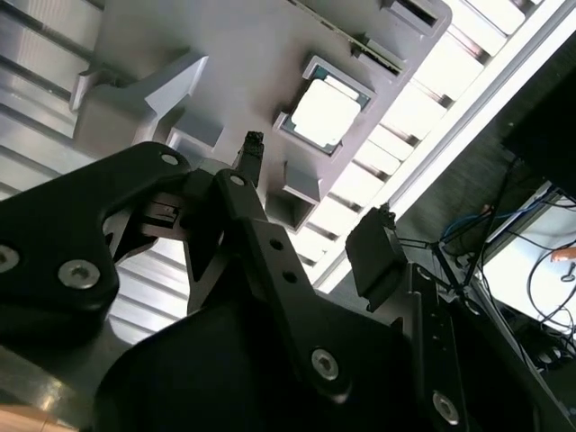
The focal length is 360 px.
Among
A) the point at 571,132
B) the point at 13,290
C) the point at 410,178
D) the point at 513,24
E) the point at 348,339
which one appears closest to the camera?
the point at 13,290

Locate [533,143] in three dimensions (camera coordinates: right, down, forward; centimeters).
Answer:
(74.9, -21.5, 107.3)

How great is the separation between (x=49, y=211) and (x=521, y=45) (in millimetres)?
321

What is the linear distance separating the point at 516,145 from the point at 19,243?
1340 mm

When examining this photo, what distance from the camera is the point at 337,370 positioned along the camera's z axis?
0.210ft

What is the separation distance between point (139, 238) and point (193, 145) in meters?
0.217

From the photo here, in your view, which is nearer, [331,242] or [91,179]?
[91,179]

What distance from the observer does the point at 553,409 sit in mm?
83

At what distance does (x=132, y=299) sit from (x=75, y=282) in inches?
15.46

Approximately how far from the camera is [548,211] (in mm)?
1164

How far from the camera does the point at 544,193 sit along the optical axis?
100.3cm

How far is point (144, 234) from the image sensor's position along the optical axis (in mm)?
101

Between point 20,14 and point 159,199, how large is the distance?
0.271 metres

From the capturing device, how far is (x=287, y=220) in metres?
0.310

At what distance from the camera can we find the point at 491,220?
114.1 centimetres

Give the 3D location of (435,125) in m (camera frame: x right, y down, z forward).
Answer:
(0.125, -0.075, 0.299)

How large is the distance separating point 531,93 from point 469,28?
3.536ft

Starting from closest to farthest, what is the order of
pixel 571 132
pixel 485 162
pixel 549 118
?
pixel 571 132
pixel 549 118
pixel 485 162

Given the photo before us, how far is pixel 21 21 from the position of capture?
263mm

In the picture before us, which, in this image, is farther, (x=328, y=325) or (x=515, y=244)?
(x=515, y=244)

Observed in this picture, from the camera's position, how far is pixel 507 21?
0.256 metres

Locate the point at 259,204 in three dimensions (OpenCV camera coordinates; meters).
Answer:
(-0.008, -0.003, 0.106)
